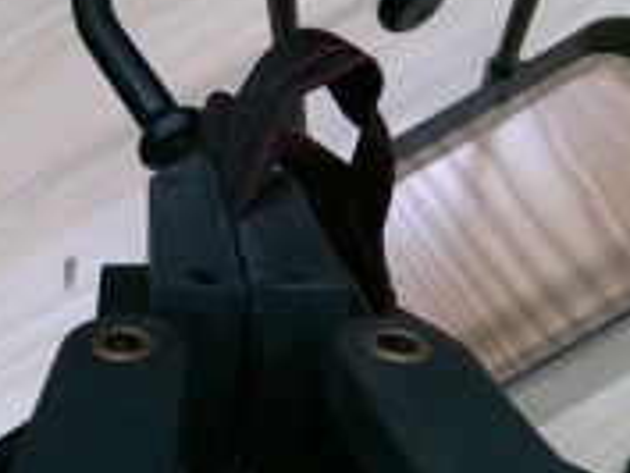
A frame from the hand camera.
The spot at (542, 48) has a depth from the camera of 13.7 in.
From the lens, the spot at (58, 332) is about 12.1 in away.
The real-world distance between the spot at (535, 368) and the spot at (258, 183) is approximately 7.8 in.
From the viewpoint of this photo, the spot at (606, 40) is 13.0 in away.
Looking at the spot at (65, 154) and the spot at (258, 183), what sits nearer the lens is the spot at (258, 183).
